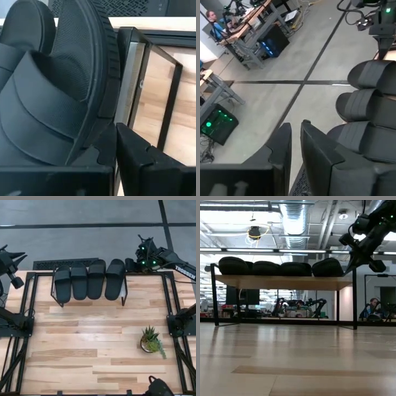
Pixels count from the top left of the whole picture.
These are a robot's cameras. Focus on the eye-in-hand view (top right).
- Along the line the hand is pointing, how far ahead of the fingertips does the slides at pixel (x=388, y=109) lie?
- ~32.6 centimeters
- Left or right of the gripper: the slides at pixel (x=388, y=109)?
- right
